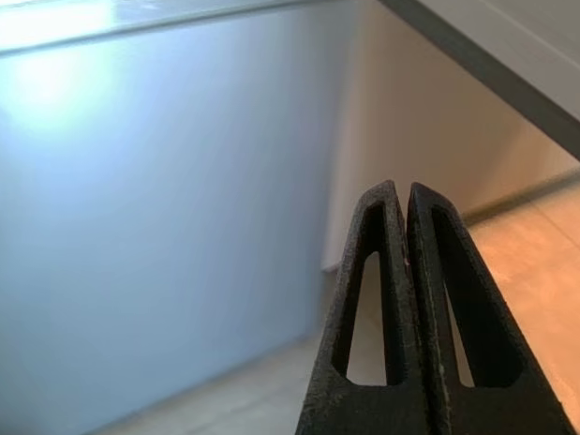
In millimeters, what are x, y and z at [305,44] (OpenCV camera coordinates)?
(21, -215, 756)

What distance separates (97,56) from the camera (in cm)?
64.4

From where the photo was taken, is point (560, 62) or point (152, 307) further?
point (152, 307)

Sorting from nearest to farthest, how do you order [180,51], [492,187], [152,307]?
[180,51] < [152,307] < [492,187]

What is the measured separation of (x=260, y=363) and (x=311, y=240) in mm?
320

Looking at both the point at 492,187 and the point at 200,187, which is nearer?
the point at 200,187

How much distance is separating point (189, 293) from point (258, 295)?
137 mm

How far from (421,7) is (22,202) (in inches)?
19.14

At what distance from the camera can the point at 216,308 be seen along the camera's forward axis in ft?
3.35

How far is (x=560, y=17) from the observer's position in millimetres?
408

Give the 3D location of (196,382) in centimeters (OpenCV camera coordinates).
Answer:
(-17.1, 30.7, 114.3)

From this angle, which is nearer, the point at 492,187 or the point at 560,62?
the point at 560,62

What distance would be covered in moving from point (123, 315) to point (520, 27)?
2.289ft

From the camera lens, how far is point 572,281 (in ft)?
4.46

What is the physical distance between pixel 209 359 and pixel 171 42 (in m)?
0.63

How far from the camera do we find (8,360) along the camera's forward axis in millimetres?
872

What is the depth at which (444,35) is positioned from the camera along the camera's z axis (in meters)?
0.52

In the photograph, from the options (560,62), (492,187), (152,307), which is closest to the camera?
(560,62)

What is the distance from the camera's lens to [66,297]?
844 mm

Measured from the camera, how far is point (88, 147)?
709mm

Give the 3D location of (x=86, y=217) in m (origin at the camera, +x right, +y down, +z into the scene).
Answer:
(-0.247, -0.001, 0.771)

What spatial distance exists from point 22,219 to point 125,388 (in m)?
0.42

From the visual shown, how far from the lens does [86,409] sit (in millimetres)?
1034
